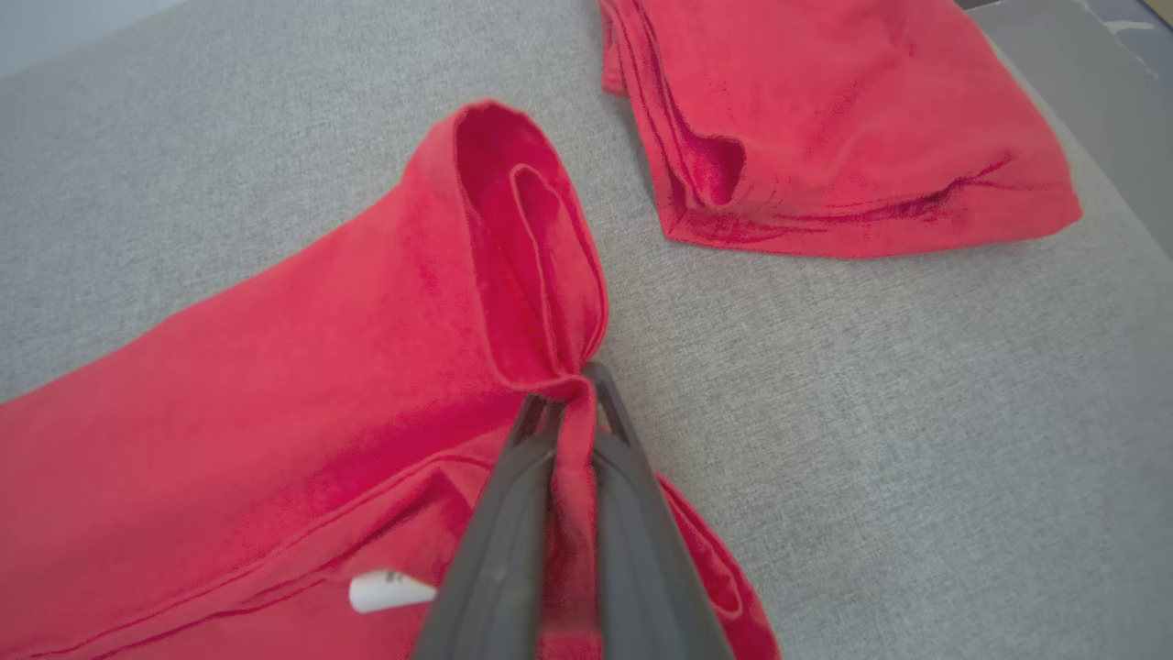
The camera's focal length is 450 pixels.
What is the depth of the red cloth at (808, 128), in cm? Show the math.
Real span ≈ 13.8 cm
Edges: (639, 128), (1049, 128)
Span in the image = 1049 − 639 = 410 px
Depth = focal length × real span ÷ span in the image = 450 × 13.8 ÷ 410 = 15.1 cm
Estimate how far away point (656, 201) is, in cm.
15.7
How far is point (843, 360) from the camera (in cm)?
14.9
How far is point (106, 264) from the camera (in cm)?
16.7
